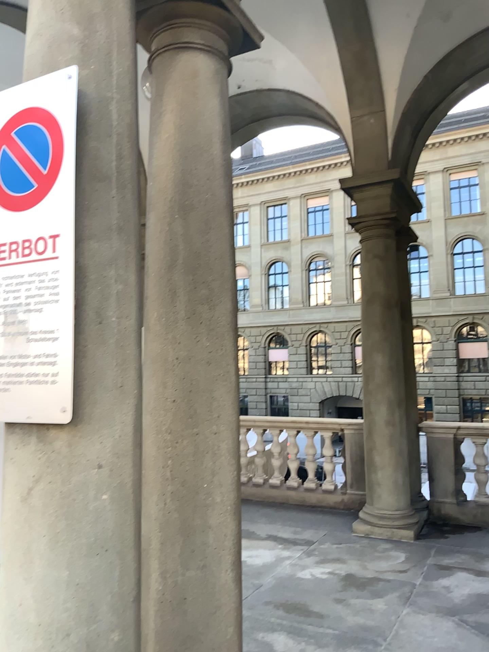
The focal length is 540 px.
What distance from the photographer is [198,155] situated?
228cm

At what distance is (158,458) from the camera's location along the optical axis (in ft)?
6.77

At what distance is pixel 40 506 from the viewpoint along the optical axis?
1499mm

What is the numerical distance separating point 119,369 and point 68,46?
1.01 metres

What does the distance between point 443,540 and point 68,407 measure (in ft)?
14.9

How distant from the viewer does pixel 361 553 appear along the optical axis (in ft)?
15.0

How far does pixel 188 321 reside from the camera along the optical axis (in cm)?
217

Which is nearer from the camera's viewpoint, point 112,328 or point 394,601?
point 112,328

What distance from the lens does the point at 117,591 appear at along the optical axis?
157 centimetres

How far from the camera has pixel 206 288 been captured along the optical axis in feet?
7.28

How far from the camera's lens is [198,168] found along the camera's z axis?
227 centimetres

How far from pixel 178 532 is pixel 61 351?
3.22ft

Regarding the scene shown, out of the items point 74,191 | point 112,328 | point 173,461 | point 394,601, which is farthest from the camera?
point 394,601

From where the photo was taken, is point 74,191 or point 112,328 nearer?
point 74,191

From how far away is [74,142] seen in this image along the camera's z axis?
1.58 metres

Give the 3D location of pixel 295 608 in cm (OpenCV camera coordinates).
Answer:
(34, 189, 352)

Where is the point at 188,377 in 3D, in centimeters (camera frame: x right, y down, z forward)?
(-22, 23, 215)

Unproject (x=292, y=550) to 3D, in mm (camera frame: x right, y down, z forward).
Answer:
(427, 1996, 4672)

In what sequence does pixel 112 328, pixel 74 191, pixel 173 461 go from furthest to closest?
1. pixel 173 461
2. pixel 112 328
3. pixel 74 191

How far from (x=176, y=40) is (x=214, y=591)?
2.26 m

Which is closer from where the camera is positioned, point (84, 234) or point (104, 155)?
point (84, 234)

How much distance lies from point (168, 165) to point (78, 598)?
1593 millimetres

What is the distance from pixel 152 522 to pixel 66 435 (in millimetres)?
645
